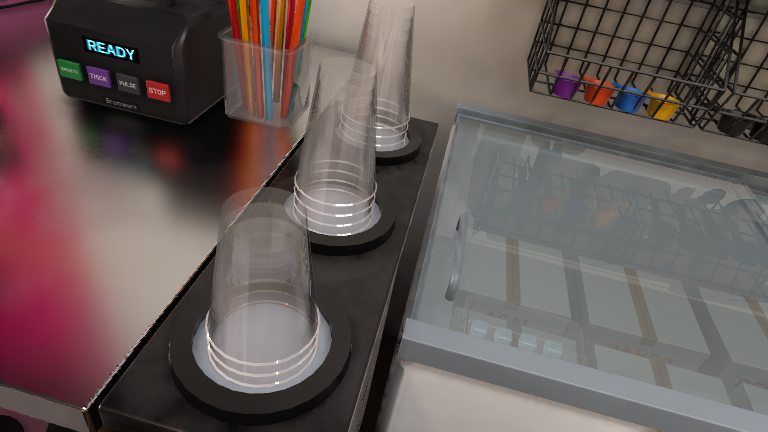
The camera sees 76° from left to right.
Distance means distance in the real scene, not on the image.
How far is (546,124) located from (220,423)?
857 mm

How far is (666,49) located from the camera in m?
0.967

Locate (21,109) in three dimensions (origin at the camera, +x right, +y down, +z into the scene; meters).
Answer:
(-0.527, -0.155, 0.710)

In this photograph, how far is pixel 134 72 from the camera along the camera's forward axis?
69.8cm

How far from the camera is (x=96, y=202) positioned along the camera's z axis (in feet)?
1.882

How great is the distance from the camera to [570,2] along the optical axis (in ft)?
3.120

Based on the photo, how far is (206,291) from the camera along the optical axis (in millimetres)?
474

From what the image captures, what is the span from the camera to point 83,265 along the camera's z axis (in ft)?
1.623

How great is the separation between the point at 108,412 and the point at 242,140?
44.1 centimetres

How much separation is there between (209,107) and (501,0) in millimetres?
609

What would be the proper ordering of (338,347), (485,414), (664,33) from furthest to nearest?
(664,33) > (485,414) > (338,347)

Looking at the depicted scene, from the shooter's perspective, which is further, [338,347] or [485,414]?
[485,414]

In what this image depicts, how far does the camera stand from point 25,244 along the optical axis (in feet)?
1.658

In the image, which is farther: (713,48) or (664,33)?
(664,33)

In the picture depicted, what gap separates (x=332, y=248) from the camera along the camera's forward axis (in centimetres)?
55.6

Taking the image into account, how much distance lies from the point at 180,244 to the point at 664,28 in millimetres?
955

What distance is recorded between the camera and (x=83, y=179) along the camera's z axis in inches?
23.73

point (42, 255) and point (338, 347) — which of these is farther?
point (42, 255)

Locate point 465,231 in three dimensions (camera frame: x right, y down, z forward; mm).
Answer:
(107, 20, 641)

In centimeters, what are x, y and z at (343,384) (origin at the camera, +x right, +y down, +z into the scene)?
(-3.6, 14.9, 43.1)

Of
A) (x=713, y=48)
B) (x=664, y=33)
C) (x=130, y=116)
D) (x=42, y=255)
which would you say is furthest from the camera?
(x=664, y=33)

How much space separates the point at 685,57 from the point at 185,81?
3.030ft

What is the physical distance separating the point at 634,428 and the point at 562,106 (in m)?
0.733
